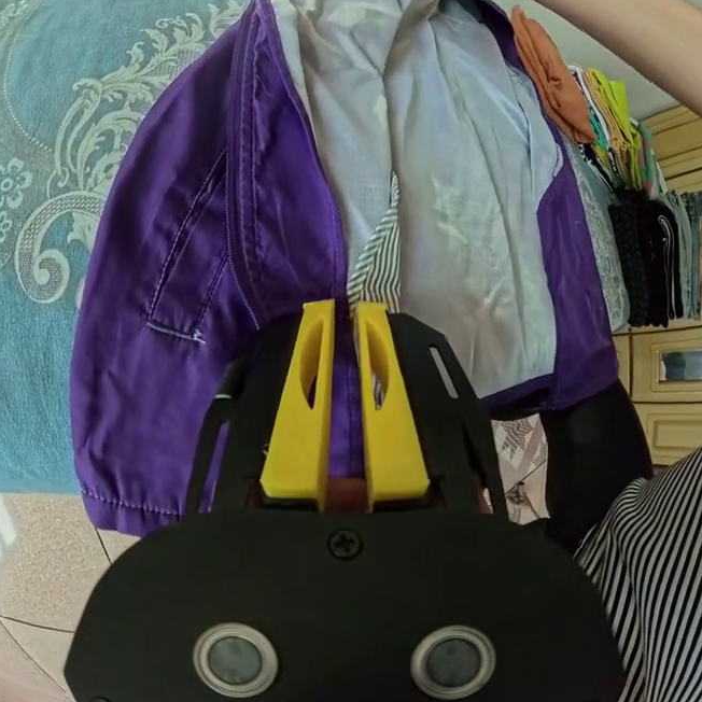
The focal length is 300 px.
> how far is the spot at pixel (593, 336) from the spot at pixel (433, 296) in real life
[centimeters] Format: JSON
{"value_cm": 39.4}
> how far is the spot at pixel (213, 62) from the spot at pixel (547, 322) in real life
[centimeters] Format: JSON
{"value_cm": 49.1}
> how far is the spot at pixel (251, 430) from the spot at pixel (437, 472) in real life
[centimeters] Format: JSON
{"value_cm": 4.8}
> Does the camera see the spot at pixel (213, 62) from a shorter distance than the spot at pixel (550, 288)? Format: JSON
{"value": true}
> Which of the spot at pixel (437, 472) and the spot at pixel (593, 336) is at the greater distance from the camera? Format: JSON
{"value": "spot at pixel (593, 336)"}
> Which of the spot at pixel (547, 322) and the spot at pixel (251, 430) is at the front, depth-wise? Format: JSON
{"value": "spot at pixel (251, 430)"}
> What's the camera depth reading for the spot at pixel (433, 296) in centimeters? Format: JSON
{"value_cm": 26.9}
